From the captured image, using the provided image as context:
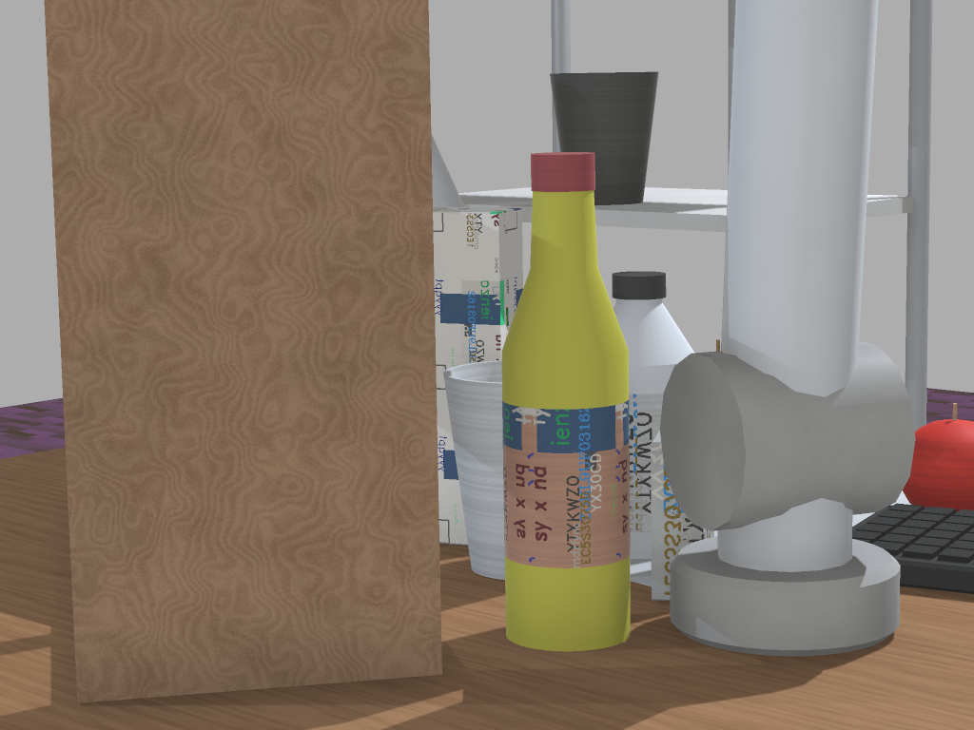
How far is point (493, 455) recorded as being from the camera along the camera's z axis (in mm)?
1059

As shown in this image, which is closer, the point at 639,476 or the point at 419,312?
the point at 419,312

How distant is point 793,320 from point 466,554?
0.29 meters

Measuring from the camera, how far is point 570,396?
92.8 cm

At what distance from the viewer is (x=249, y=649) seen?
2.914 ft

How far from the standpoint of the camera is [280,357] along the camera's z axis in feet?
2.87

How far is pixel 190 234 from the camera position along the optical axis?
2.815 feet

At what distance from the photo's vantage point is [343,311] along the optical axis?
87.6 cm

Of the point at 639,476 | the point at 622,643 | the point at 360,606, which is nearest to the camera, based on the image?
the point at 360,606

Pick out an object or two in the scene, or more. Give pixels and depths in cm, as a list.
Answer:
- bottle (566, 430): 93.0 cm

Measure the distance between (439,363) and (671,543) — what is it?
19.4cm

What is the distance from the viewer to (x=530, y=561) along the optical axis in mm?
945

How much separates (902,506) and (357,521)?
40.1cm

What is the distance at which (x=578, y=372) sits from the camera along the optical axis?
3.040 feet

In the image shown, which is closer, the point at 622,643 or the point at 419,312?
the point at 419,312

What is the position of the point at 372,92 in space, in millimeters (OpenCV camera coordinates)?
(-49, -117, 866)

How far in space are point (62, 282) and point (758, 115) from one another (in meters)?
0.32

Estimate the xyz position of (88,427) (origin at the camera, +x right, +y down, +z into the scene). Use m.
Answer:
(-0.170, 0.027, 0.860)
